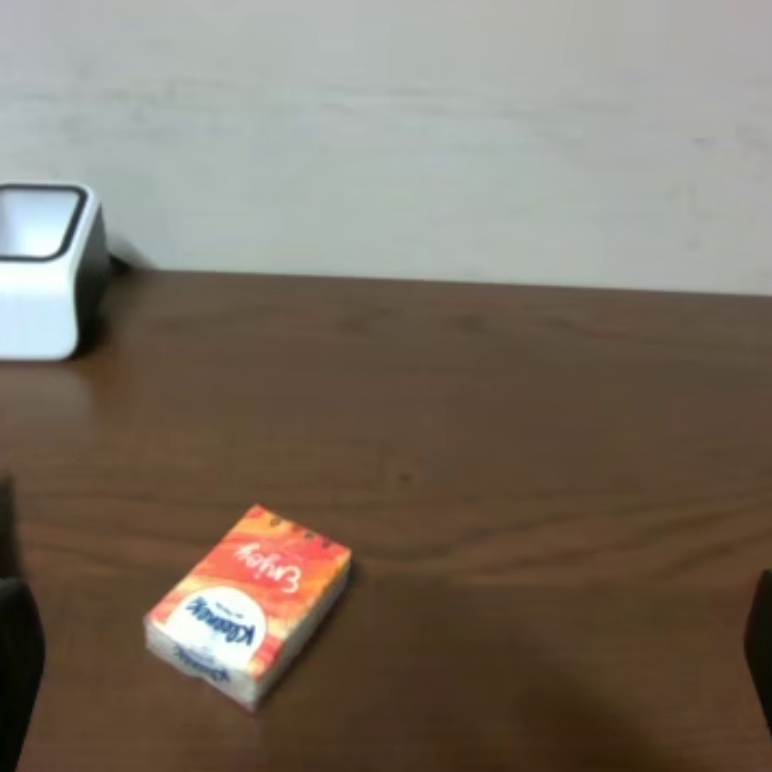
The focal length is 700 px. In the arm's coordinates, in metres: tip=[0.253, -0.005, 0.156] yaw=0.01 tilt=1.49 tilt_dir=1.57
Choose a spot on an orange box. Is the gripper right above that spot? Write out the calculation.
Orange box: pixel (247, 602)
Going straight down, the gripper lands: below the image
Error right in the image ≈ -0.048 m
Error up in the image ≈ 0.127 m
Image right, in the arm's axes = (cos(yaw), sin(yaw)) = (cos(0.01), sin(0.01)) = (1.000, 0.010)
Image up, in the arm's axes = (-sin(yaw), cos(yaw)) = (-0.010, 1.000)
Move = error right × image right + error up × image up = -0.048 × (1.000, 0.010) + 0.127 × (-0.010, 1.000) = (-0.049, 0.127) m
Target = tip + move = (0.253, -0.005) + (-0.049, 0.127) = (0.204, 0.122) m
Distance to move = √((-0.049)² + 0.127²) = 0.136 m
Lined up (within 0.02 m)? 0.136 ≥ 0.02, so no
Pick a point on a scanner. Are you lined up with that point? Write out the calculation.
Scanner: pixel (22, 273)
Going straight down, the gripper lands: below the image
Error right in the image ≈ -0.219 m
Error up in the image ≈ 0.339 m
Image right, in the arm's axes = (cos(yaw), sin(yaw)) = (cos(0.01), sin(0.01)) = (1.000, 0.010)
Image up, in the arm's axes = (-sin(yaw), cos(yaw)) = (-0.010, 1.000)
Move = error right × image right + error up × image up = -0.219 × (1.000, 0.010) + 0.339 × (-0.010, 1.000) = (-0.222, 0.337) m
Target = tip + move = (0.253, -0.005) + (-0.222, 0.337) = (0.031, 0.332) m
Distance to move = √((-0.222)² + 0.337²) = 0.404 m
Lined up (within 0.02 m)? 0.404 ≥ 0.02, so no
